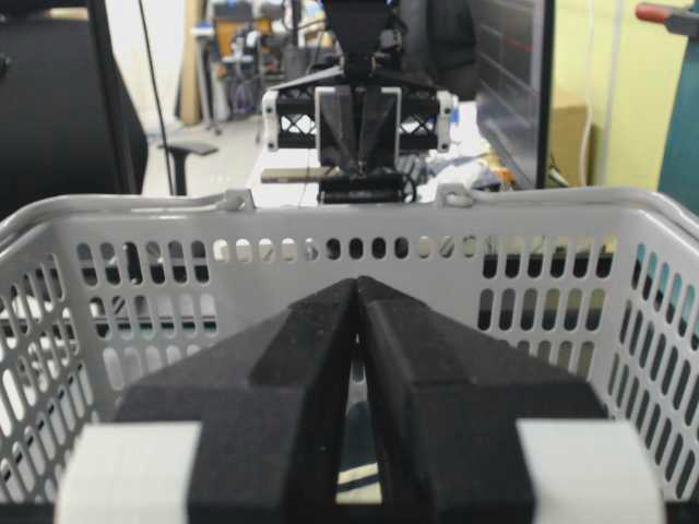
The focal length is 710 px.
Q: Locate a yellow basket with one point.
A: Not in frame.
Q: is the spot at <530, 393> closer than 1 inch to the camera
Return a boolean.
A: False
Q: In terms of depth, which comes first from the camera: the basket near <142, 214> or the spot at <547, 445>?
A: spot at <547, 445>
Q: Judging from the image, how far is the spot at <245, 433> from the spot at <485, 364>? (in inches) Digits only.
A: 1.3
